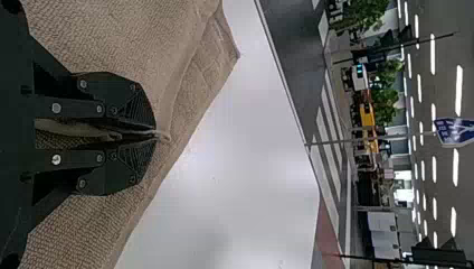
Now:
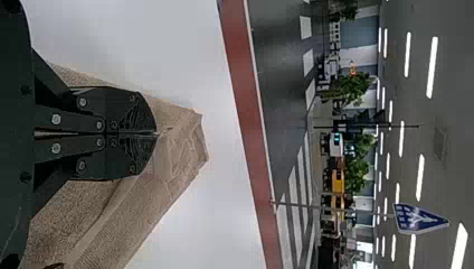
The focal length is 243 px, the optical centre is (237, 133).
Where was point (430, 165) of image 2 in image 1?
[470, 75]
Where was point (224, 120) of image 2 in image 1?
[246, 20]
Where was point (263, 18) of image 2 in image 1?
out of view
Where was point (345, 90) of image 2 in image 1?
[362, 15]
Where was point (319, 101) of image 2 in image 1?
[334, 34]
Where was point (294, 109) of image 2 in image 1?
[309, 48]
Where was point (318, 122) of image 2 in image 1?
[336, 57]
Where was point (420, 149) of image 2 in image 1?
[457, 60]
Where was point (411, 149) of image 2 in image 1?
[446, 63]
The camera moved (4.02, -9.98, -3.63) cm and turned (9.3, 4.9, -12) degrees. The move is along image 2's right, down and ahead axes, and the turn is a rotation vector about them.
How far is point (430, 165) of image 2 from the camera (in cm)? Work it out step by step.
In image 1: (470, 75)
Lens distortion: small
Without the rotation = (470, 75) rotated by (-9.3, -4.9, 12) degrees = (434, 161)
Disparity in x = 434 - 430 = 4 px, too small to triangulate
Depth ≈ 517.3 cm
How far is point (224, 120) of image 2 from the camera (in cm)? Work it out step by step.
In image 1: (246, 20)
Lens distortion: small
Without the rotation = (246, 20) rotated by (-9.3, -4.9, 12) degrees = (243, 67)
Disparity in y = 67 - 120 = -53 px
Pixels from centre = 67 - 133 = -66 px
Depth = (focal length · move down - pixels from centre · move ahead) / disparity = (243 · (-9.98) - (-66) · (-3.63)) / (-53) = (-2425.14 - 239.58) / (-53) = -2664.72 / (-53) = 50.3 cm
